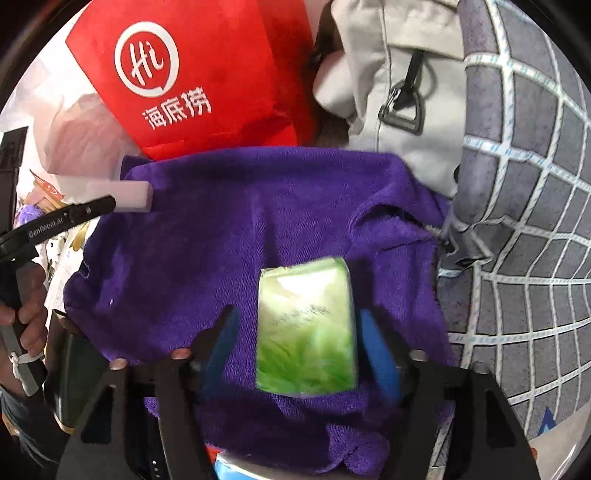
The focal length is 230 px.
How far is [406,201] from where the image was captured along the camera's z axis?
0.412 ft

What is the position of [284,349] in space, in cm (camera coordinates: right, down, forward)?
(-0.7, 4.5, 9.7)

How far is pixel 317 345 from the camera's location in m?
0.094

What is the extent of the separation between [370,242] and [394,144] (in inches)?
3.14

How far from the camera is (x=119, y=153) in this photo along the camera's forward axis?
0.225 m

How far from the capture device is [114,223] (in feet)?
0.715

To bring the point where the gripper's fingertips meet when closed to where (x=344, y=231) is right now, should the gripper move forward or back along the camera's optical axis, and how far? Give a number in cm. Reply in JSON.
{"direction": "forward", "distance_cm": 3.2}

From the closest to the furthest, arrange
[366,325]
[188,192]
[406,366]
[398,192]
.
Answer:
[406,366] → [366,325] → [398,192] → [188,192]

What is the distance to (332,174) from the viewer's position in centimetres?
17.1

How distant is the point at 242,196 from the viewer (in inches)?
7.89

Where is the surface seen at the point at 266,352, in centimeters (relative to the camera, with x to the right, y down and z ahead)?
(-1.6, 4.8, 9.9)

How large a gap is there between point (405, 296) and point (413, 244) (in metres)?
0.030

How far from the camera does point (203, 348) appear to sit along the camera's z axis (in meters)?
0.077

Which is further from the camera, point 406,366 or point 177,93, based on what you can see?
point 177,93

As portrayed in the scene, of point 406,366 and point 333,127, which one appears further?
point 333,127

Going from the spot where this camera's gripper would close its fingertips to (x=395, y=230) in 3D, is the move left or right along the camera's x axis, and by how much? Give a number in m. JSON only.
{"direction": "right", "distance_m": 0.052}

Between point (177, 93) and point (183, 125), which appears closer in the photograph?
point (177, 93)

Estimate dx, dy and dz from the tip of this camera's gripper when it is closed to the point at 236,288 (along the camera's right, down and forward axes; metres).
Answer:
(-0.048, -0.009, 0.031)

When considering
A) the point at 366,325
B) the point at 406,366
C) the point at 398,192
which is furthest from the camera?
the point at 398,192

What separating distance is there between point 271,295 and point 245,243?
8.0 cm

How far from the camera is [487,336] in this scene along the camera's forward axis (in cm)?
9.0

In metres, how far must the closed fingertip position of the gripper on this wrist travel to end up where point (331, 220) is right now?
0.074

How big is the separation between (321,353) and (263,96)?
177 millimetres

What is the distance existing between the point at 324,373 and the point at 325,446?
46 millimetres

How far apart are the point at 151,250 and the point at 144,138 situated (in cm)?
14.4

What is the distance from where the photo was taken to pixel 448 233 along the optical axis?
111mm

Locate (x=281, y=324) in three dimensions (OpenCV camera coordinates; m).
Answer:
(-0.009, 0.034, 0.102)
